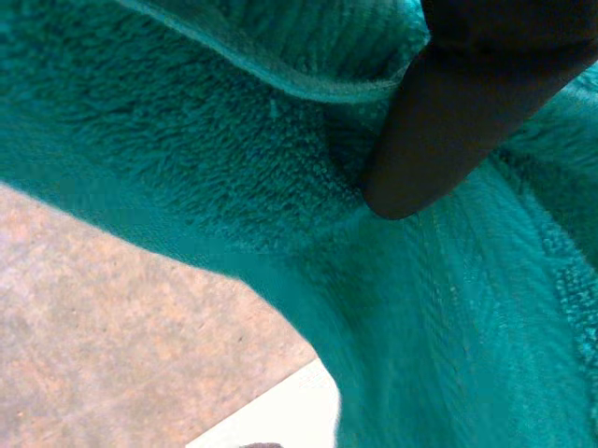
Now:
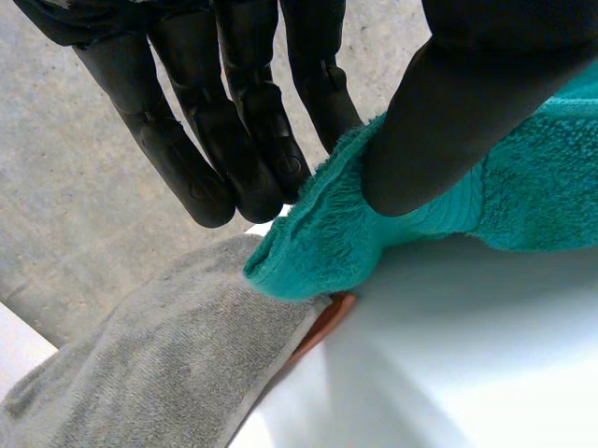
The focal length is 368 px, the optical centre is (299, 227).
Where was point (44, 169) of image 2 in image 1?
[70, 324]
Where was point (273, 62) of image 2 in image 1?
hidden
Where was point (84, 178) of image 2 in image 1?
[106, 335]
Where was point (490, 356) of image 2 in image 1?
out of view
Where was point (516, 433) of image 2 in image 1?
out of view
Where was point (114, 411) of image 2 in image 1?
out of view
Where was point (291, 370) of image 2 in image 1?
out of view
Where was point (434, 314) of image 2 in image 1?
out of view
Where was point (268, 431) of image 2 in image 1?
out of view
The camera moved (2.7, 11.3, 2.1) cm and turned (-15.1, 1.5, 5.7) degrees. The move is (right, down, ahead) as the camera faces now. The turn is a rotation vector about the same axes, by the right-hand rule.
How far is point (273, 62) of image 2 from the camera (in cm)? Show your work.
Match in image 1: hidden, so can't triangulate
Estimated depth ≈ 58.4 cm
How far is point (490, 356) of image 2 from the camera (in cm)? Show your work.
Match in image 1: out of view, so can't triangulate
Estimated depth ≈ 21.0 cm
